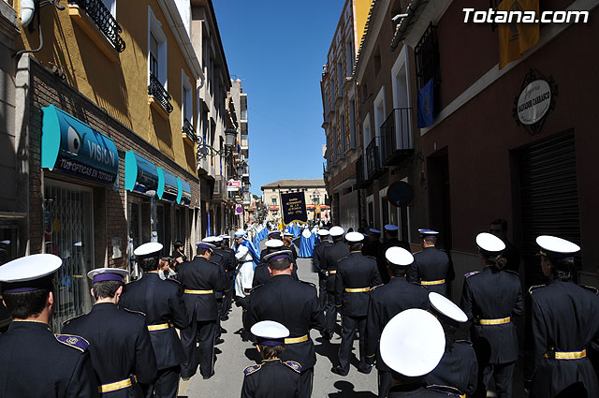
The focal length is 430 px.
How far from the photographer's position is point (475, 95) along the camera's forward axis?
7.80 meters

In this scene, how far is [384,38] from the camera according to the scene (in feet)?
50.2

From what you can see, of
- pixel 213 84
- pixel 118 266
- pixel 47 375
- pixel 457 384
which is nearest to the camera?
pixel 47 375

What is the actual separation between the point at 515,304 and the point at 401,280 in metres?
1.20

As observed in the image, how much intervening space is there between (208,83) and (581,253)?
60.0 ft

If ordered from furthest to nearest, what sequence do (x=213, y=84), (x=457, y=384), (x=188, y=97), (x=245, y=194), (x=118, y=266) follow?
(x=245, y=194)
(x=213, y=84)
(x=188, y=97)
(x=118, y=266)
(x=457, y=384)

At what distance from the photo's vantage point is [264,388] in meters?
2.81

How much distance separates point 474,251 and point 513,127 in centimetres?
264

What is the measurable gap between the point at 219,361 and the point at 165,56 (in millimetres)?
8941

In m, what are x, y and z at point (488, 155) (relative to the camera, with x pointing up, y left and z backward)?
(0.75, -3.30, -7.46)

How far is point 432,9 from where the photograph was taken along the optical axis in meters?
9.82

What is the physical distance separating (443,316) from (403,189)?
746 cm

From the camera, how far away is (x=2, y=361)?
203 centimetres

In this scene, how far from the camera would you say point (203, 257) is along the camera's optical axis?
658 centimetres

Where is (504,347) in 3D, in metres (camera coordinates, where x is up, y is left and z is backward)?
(-1.46, -2.01, -4.19)

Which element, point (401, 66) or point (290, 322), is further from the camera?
point (401, 66)

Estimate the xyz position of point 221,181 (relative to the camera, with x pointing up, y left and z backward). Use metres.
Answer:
(0.96, 4.22, -23.05)

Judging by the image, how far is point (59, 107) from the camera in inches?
221

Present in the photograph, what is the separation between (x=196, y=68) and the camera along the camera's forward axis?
55.6 ft

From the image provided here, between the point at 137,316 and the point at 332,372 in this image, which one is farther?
the point at 332,372

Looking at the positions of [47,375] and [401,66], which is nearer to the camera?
[47,375]

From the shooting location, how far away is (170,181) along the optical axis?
11586 mm

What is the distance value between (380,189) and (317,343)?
10450 mm
